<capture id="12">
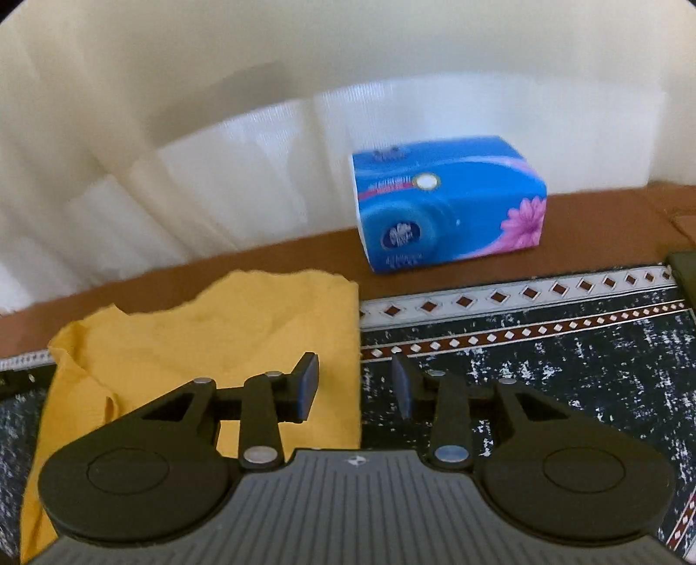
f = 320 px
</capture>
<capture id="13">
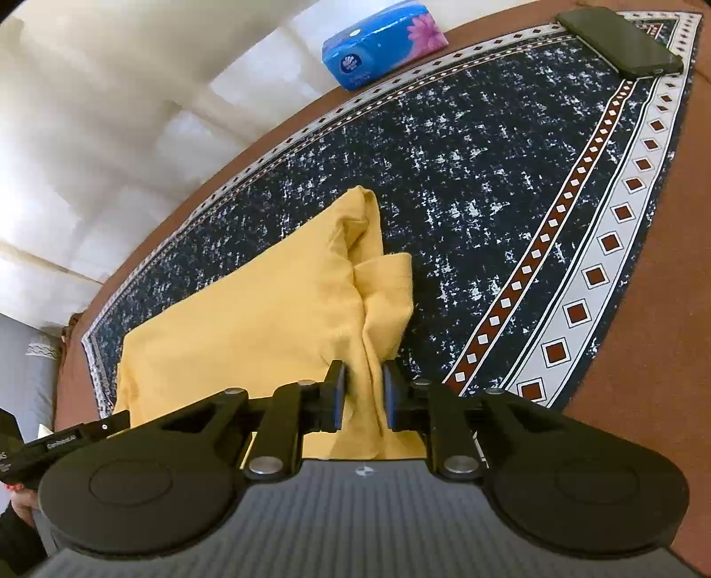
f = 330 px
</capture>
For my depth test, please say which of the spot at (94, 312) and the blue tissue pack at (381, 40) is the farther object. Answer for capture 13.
spot at (94, 312)
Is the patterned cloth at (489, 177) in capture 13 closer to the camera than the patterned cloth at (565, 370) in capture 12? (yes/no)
No.
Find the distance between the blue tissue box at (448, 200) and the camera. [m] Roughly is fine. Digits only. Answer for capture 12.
0.17
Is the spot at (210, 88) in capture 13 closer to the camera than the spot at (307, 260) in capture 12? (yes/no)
No.
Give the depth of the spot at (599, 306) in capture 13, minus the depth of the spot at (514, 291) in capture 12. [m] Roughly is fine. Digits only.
-0.07
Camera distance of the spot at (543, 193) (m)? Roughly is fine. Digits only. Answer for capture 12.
0.17
